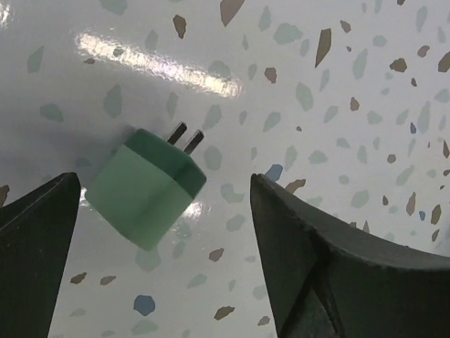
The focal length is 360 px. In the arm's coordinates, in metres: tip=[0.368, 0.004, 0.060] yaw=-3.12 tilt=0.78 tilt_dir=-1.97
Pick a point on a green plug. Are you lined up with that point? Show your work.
Green plug: pixel (151, 178)
Where the gripper would land if it went straight down: (146, 166)
Offset right in the image ≈ 0.002 m
Offset up in the image ≈ -0.006 m
Image right, in the arm's axes = (cos(yaw), sin(yaw)) = (cos(-3.12), sin(-3.12)) = (-1.000, -0.022)
Image up, in the arm's axes = (-sin(yaw), cos(yaw)) = (0.022, -1.000)
Move = offset right * image right + offset up * image up = 0.002 * (-1.000, -0.022) + (-0.006) * (0.022, -1.000) = (-0.002, 0.006) m
Goal = tip + move = (0.368, 0.004) + (-0.002, 0.006) = (0.366, 0.010) m
Length of the move = sqrt((-0.002)^2 + 0.006^2) = 0.006 m
Lined up (within 0.02 m)? 0.006 < 0.02, so yes
